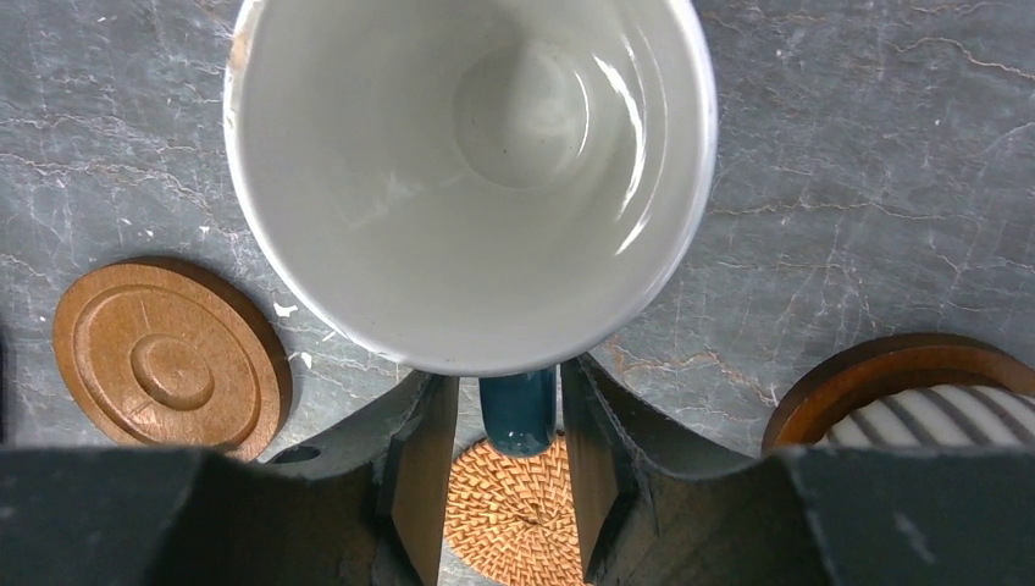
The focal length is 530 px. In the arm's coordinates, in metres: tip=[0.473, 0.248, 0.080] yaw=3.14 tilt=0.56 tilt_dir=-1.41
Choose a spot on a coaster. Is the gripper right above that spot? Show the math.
Coaster: pixel (173, 369)
Where the gripper would land: (509, 354)
Offset right in the picture ≈ -0.165 m
Offset up in the picture ≈ -0.047 m
Picture right, in the arm's axes = (cos(yaw), sin(yaw)) = (cos(3.14), sin(3.14)) = (-1.000, 0.002)
Picture up, in the arm's axes = (-sin(yaw), cos(yaw)) = (-0.002, -1.000)
Move = offset right · picture right + offset up · picture up = -0.165 · (-1.000, 0.002) + (-0.047) · (-0.002, -1.000) = (0.165, 0.047) m
Target = tip + move = (0.473, 0.248) + (0.165, 0.047) = (0.638, 0.295) m
Distance to move = √(0.165² + 0.047²) = 0.172 m
Lined up (within 0.02 m)? 0.172 ≥ 0.02, so no
